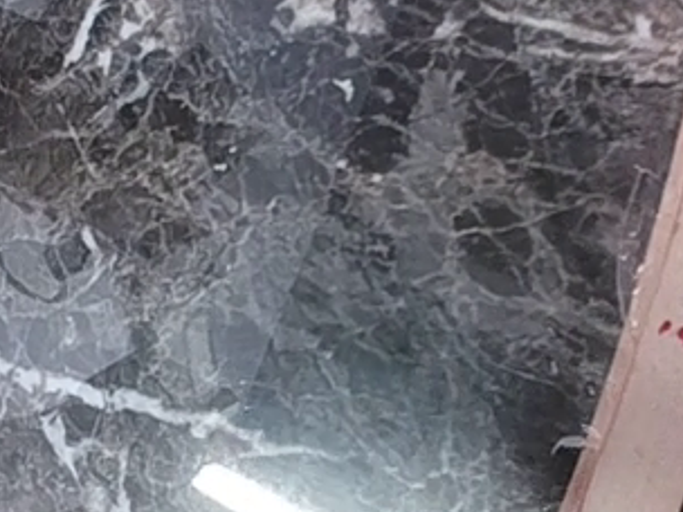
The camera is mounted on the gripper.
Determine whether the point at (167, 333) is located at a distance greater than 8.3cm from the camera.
yes
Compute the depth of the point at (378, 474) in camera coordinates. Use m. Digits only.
0.153
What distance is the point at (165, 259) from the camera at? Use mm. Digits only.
182
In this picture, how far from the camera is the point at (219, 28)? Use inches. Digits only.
7.0
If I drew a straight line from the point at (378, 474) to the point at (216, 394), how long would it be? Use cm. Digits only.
4.3
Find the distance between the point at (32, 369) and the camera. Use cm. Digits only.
20.4
